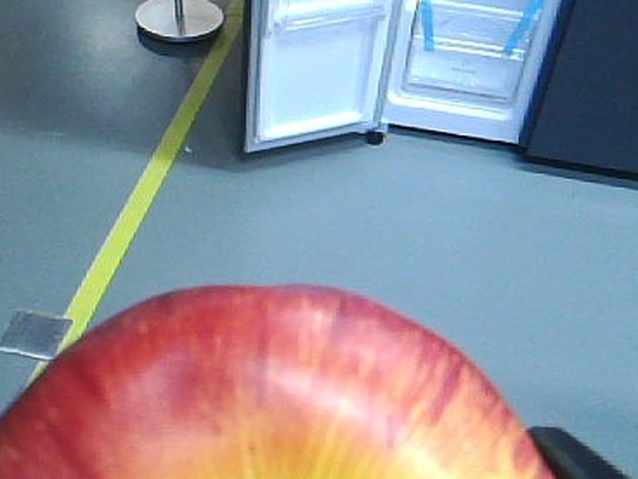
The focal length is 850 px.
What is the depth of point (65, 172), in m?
2.090
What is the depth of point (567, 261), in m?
1.939
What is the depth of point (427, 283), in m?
1.864
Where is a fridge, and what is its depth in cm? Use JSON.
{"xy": [406, 2], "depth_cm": 201.1}
